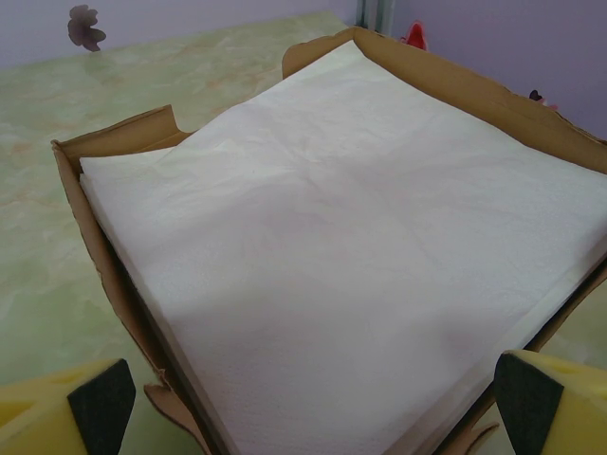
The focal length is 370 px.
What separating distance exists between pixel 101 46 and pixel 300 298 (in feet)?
1.252

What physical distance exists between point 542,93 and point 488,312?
0.235m

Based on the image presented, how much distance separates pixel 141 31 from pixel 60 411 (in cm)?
41.4

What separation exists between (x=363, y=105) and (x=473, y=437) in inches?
7.17

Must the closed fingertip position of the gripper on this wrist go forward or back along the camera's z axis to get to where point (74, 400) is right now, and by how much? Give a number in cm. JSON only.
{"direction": "back", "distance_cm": 2.0}

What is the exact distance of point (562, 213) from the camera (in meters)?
0.165

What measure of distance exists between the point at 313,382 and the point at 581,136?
176 millimetres

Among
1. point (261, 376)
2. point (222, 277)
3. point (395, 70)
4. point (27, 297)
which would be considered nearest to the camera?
point (261, 376)

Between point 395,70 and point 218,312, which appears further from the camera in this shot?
point 395,70

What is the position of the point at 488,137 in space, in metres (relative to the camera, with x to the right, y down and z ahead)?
(0.101, -0.050, 0.203)

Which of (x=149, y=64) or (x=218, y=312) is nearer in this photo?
(x=218, y=312)

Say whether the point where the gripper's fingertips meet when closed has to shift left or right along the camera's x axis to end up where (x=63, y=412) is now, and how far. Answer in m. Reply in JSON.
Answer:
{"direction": "left", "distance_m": 0.048}

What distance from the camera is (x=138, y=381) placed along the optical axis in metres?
0.157

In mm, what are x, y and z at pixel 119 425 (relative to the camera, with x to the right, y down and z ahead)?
(-45, 48, 88)

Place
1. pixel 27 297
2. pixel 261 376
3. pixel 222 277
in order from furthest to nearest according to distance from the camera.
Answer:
pixel 27 297 → pixel 222 277 → pixel 261 376

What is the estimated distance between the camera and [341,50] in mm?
260

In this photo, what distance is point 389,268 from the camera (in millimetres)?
151

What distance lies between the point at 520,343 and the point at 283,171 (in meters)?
0.129

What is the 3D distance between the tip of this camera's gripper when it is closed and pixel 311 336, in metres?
0.039

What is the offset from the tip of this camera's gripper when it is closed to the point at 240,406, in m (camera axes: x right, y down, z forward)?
(-0.022, 0.018, 0.019)

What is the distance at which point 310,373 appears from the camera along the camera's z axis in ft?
0.403

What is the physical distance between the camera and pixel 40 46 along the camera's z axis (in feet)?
1.177

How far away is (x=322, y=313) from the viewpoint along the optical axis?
0.452ft

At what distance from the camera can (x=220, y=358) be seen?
4.80 inches

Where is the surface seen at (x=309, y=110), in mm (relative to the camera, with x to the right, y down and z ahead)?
(2, -73, 229)

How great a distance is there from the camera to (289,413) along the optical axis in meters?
0.114

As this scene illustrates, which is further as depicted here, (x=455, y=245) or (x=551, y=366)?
(x=455, y=245)
